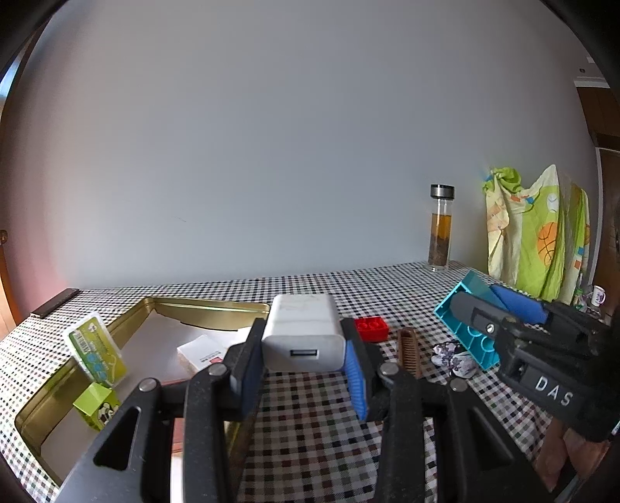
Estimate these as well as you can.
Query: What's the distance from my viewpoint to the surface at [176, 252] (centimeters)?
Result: 47.5
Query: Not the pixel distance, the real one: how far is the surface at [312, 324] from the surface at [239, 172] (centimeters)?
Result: 43.2
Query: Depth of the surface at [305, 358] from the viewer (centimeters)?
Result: 10.1
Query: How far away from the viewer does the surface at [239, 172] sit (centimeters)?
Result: 45.2
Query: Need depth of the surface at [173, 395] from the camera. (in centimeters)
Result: 6.6
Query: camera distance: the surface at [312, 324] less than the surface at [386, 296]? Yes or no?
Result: yes
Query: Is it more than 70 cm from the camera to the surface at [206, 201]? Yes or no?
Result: no
